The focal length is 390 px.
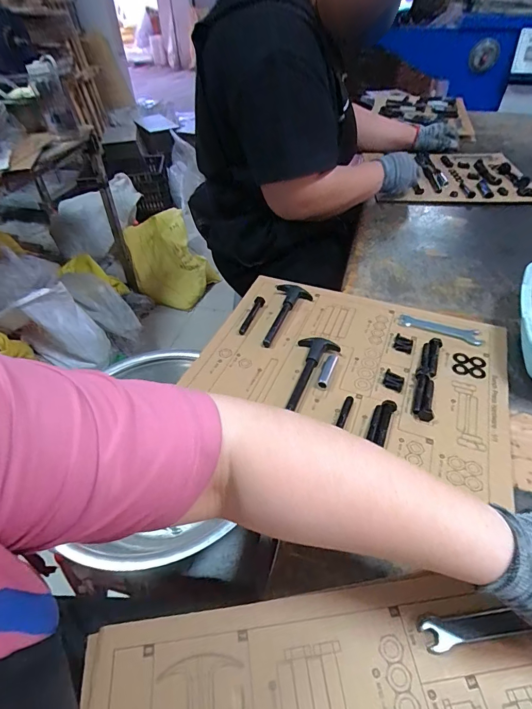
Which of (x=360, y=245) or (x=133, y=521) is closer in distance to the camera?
(x=133, y=521)

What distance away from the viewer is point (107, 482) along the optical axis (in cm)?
18.7

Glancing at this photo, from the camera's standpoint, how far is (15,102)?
1359mm

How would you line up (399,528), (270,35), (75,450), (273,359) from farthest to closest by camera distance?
1. (270,35)
2. (273,359)
3. (399,528)
4. (75,450)

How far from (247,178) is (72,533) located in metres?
0.829

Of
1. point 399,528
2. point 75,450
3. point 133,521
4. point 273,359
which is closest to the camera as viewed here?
point 75,450

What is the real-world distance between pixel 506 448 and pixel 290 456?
31.3 centimetres

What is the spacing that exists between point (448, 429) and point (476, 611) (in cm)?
18.3

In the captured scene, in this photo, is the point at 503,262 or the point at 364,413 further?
the point at 503,262

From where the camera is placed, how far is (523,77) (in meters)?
1.993

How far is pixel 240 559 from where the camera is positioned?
0.535m

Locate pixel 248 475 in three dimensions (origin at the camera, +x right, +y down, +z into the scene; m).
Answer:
(-0.010, 0.071, 0.229)

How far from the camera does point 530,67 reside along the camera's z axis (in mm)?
1960

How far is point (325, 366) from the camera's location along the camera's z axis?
50.1 centimetres

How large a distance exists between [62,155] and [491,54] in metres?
2.162

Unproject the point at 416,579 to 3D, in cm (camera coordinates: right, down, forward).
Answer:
(12.0, 18.0, 31.1)

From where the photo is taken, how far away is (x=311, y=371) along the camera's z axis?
495 mm

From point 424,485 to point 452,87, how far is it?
2741mm

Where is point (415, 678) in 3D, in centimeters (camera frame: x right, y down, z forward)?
(10.4, 22.6, 27.2)

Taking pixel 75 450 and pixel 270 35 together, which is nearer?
pixel 75 450

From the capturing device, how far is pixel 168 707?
261mm

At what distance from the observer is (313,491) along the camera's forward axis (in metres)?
0.227

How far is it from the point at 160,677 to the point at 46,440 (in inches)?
8.31
